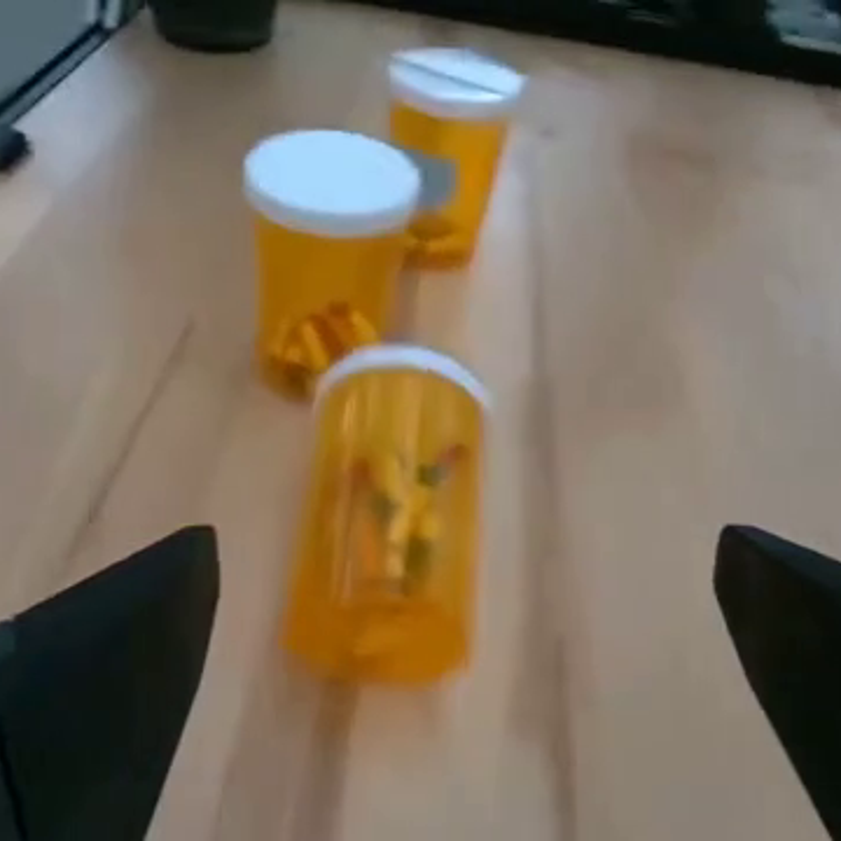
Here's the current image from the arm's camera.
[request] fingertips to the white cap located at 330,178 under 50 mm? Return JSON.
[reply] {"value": false}
